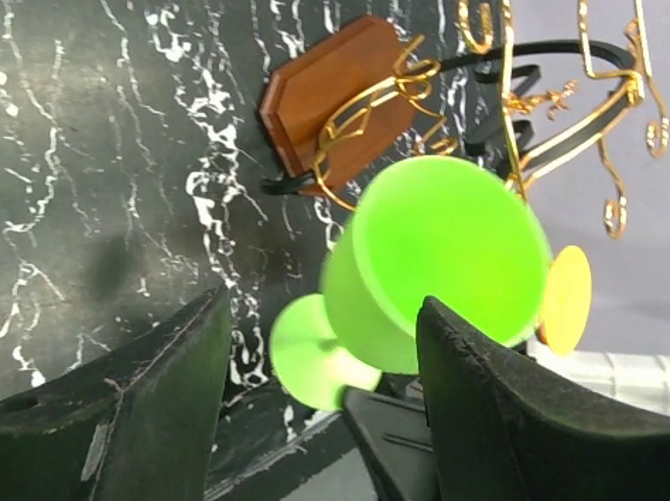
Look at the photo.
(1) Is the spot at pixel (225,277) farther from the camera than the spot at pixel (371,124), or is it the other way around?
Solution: The spot at pixel (371,124)
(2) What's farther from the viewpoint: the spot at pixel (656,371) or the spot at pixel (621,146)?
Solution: The spot at pixel (621,146)
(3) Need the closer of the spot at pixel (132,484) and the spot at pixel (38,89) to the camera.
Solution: The spot at pixel (132,484)
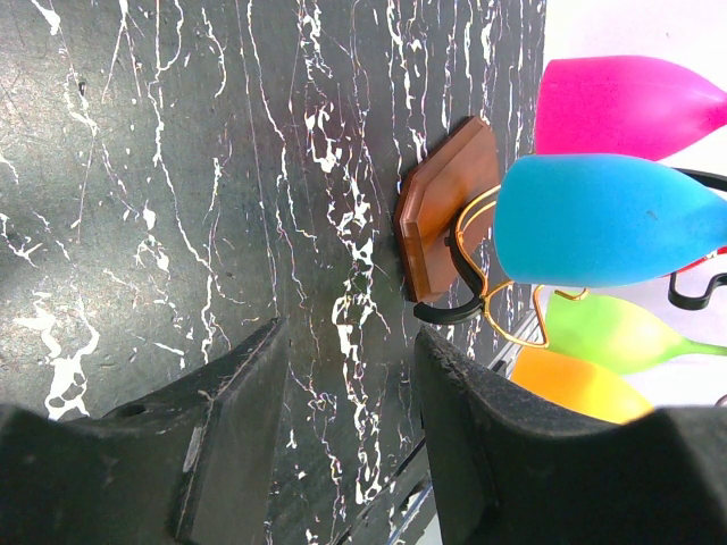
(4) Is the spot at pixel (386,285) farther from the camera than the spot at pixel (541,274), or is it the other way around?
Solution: The spot at pixel (386,285)
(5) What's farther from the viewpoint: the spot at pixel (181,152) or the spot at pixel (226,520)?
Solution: The spot at pixel (181,152)
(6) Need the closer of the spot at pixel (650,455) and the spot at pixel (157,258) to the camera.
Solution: The spot at pixel (650,455)
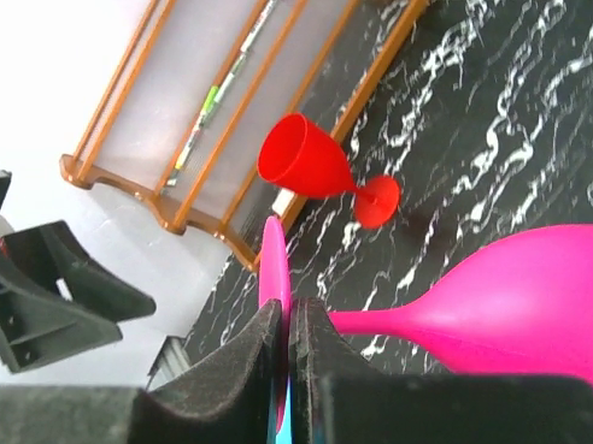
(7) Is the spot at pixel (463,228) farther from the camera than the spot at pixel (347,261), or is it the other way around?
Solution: The spot at pixel (347,261)
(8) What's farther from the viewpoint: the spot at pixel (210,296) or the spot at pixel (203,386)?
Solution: The spot at pixel (210,296)
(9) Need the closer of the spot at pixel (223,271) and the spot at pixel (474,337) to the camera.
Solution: The spot at pixel (474,337)
